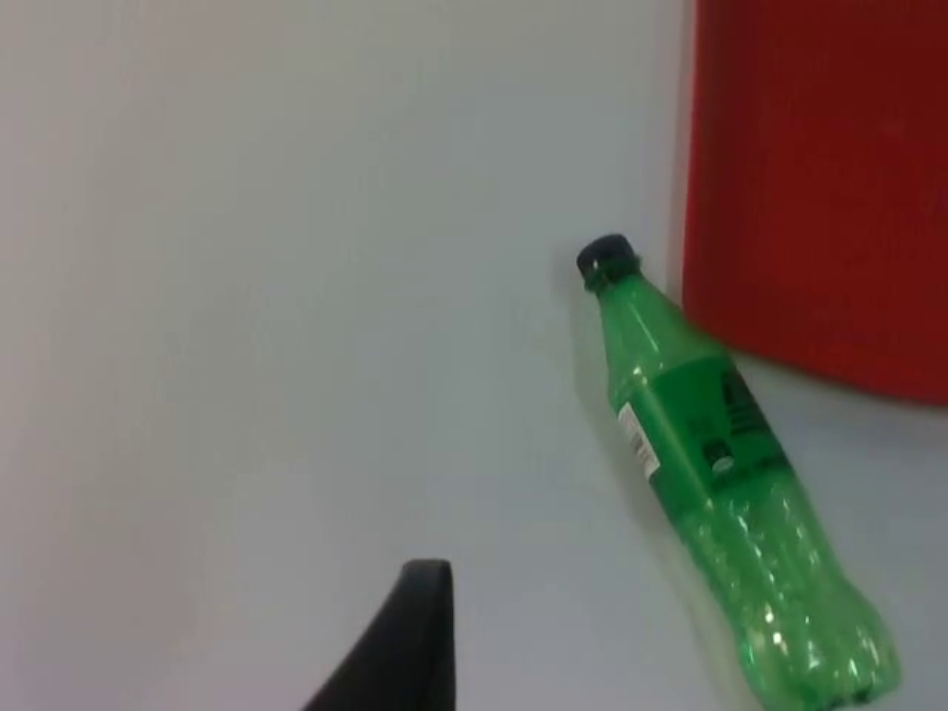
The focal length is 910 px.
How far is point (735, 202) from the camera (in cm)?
52.3
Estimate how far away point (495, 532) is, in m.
0.436
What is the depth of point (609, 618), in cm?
42.2
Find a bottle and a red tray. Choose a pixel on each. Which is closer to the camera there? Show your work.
Bottle: pixel (815, 645), depth ≈ 37.9 cm
Red tray: pixel (818, 221), depth ≈ 52.1 cm
Comparison: 37.9 < 52.1
Answer: bottle
